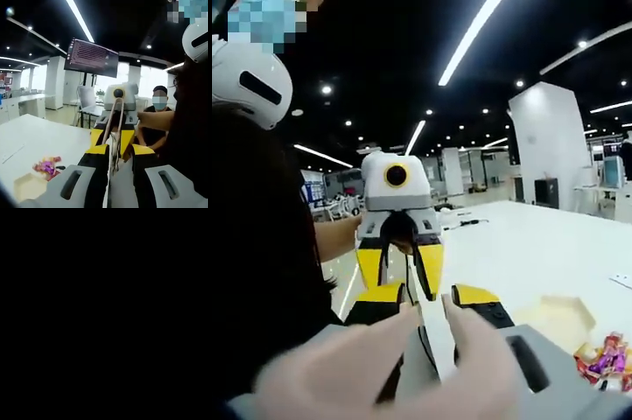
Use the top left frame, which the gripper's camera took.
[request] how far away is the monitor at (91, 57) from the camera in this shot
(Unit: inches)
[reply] 32.2 in.
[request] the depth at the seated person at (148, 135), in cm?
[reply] 95.4 cm.
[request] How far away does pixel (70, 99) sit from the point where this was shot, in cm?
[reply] 471.3 cm.
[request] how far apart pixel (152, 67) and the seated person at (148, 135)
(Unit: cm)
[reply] 416.2 cm.
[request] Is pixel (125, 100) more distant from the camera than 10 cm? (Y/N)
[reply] Y.
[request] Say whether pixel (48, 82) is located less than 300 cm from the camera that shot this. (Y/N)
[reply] N.
